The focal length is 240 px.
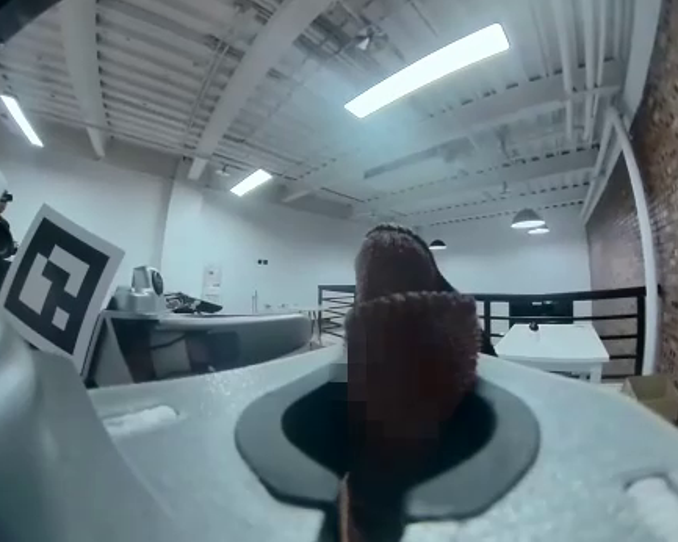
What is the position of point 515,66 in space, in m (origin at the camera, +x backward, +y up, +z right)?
(-1.200, 1.767, 1.477)

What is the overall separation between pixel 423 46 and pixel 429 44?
54 millimetres

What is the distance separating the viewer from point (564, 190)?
3.499 metres

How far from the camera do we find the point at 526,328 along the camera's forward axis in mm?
1440

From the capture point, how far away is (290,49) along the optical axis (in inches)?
58.45

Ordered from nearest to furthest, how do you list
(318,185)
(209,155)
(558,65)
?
(558,65) → (209,155) → (318,185)

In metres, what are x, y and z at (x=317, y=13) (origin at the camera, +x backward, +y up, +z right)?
(-0.899, 1.431, -0.224)

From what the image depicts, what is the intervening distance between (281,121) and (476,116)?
2.319 metres

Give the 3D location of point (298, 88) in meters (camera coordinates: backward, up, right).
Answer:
(-2.001, 1.799, -0.504)

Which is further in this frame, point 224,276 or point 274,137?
point 224,276

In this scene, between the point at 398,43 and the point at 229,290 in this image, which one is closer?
the point at 398,43

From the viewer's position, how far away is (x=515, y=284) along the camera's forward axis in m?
5.490

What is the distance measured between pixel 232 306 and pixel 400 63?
15.369 feet

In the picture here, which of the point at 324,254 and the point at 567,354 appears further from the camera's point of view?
the point at 324,254

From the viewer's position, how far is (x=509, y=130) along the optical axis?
2064 mm

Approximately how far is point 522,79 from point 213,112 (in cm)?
317.4

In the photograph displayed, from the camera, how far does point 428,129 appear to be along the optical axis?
2.224 m

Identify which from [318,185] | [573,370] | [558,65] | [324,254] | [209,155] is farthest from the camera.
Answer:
[324,254]

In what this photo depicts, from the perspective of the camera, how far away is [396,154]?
2634mm

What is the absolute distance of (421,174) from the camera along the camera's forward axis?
3122 mm

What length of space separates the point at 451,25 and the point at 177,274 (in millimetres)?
4867

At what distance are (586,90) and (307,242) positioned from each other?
5402mm

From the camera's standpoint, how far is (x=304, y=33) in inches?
51.80
